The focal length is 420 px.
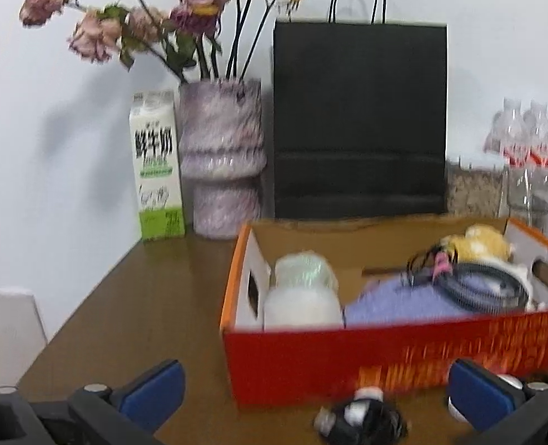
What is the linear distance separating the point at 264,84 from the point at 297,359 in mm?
526

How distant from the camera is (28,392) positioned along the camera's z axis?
0.972ft

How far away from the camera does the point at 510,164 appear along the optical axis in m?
0.62

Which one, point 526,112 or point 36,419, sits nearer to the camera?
point 36,419

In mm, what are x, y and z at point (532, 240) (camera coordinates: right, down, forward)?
(294, 15, 409)

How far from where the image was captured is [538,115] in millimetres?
634

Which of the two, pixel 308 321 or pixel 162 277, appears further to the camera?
pixel 162 277

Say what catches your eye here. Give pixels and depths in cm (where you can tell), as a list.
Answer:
- milk carton [156, 166]: 63.4 cm
- black bundled cable [360, 422]
- red-orange cardboard box [422, 355]: 26.0 cm
- white jar [302, 303]: 34.9 cm
- purple cloth [394, 305]: 33.8 cm
- black paper bag [360, 122]: 58.3 cm

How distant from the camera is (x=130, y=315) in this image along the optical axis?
42.3 cm

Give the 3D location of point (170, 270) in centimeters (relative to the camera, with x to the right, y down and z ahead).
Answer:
(-13.8, 6.2, 54.1)

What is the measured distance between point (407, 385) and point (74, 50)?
20.91 inches

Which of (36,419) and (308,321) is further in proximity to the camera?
(308,321)

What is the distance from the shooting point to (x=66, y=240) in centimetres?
79.3

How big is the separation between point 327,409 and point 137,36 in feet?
1.74

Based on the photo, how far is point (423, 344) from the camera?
256 millimetres

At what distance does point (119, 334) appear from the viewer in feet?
1.27

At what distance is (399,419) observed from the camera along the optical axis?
0.24 metres

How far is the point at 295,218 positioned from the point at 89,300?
31.8cm
